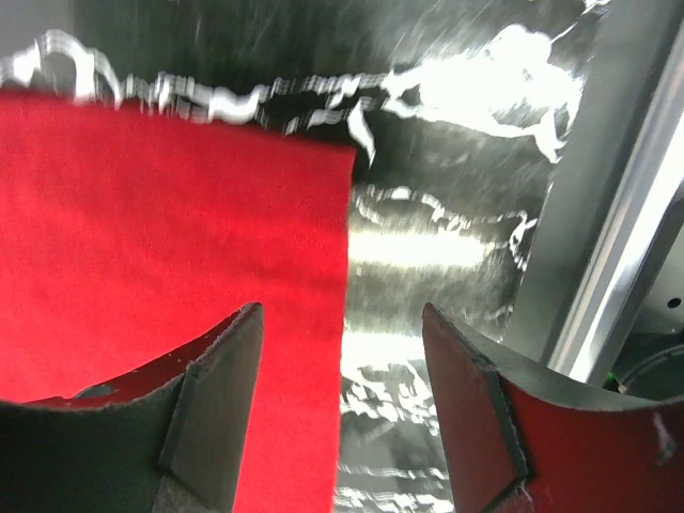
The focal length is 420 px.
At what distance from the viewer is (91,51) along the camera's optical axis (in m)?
0.150

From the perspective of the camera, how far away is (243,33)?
147 mm

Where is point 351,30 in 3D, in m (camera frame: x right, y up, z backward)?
(0.002, 0.081, -0.147)

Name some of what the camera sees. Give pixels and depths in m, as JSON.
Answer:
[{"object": "red cloth", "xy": [161, 235], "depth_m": 0.184}]

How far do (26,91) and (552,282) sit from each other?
0.237 metres

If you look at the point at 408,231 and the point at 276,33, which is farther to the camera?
the point at 408,231

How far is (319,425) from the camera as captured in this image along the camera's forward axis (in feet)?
0.805

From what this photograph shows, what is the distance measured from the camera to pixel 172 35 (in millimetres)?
147

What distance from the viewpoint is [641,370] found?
0.664 feet

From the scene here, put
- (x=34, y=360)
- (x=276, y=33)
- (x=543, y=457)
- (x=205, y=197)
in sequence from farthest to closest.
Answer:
(x=34, y=360) > (x=205, y=197) > (x=276, y=33) > (x=543, y=457)

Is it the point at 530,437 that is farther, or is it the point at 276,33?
the point at 276,33

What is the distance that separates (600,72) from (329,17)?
0.102 meters

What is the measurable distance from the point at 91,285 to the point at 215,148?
0.308ft

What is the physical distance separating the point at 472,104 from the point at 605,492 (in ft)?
0.460

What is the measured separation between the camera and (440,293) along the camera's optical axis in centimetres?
20.0

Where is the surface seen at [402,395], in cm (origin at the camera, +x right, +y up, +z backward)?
(3.1, -7.5, -23.4)

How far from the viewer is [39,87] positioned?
0.511 feet

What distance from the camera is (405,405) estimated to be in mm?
237
